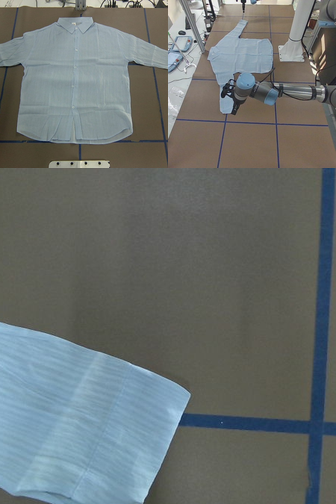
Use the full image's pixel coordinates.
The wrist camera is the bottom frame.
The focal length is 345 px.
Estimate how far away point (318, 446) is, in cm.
26.1
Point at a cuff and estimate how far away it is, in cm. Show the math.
Pixel: (107, 460)
Endpoints: (100, 437), (161, 464)
Size in the image = sqrt((161 - 100)^2 + (464 - 437)^2) = 67 px
Real size: about 5.0 cm
Depth = focal length * real size / size in the image = 345 * 5.0 / 67 = 25.7 cm
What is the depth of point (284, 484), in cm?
26.2
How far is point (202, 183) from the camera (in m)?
0.264
